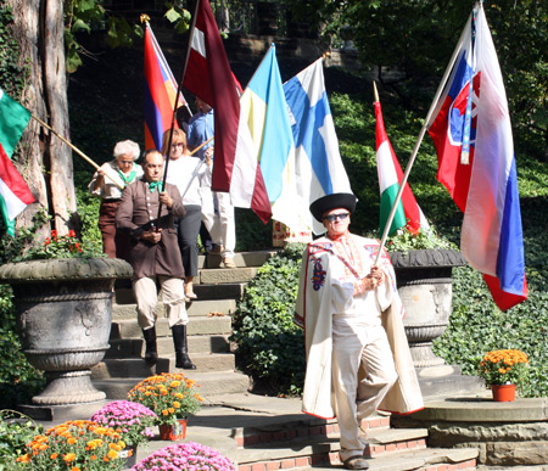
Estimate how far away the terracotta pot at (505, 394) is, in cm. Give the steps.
Edge pixels: (491, 392), (515, 392)
Real span ≈ 21.1 cm
Span in pixels = 515 - 491 = 24 px
Focal length ≈ 1710 px
Depth = focal length · real span / span in pixels = 1710 · 21.1 / 24 = 1503.4 cm
